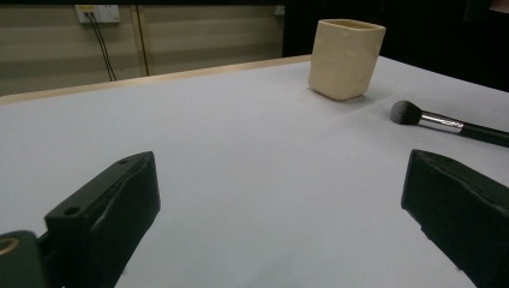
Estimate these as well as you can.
1. Determine the physical width of the cream square cup at pixel (x=346, y=58).
1) 3.5 centimetres
2) 5.8 centimetres
3) 9.7 centimetres
4) 2.1 centimetres
3
2. How far into the scene is the cream square cup at pixel (x=346, y=58), counting from the camera?
1) 155.5 centimetres
2) 75.9 centimetres
3) 37.1 centimetres
3
